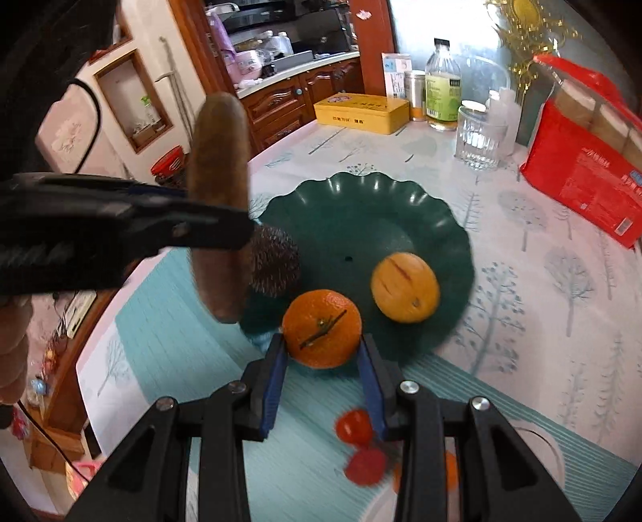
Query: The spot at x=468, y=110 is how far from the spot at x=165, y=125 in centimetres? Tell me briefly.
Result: approx 150.7 cm
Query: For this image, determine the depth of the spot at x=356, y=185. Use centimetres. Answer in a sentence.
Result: That's 28.5 cm.
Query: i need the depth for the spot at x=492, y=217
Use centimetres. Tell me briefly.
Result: Roughly 24.5 cm.
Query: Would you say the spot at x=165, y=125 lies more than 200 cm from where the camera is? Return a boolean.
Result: false
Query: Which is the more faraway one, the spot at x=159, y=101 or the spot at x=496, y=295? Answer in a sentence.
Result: The farther one is the spot at x=159, y=101.
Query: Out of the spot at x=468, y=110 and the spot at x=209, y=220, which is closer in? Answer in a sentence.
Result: It looks like the spot at x=209, y=220 is nearer.
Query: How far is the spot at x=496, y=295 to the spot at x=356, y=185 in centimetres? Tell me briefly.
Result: Approximately 20.4 cm.
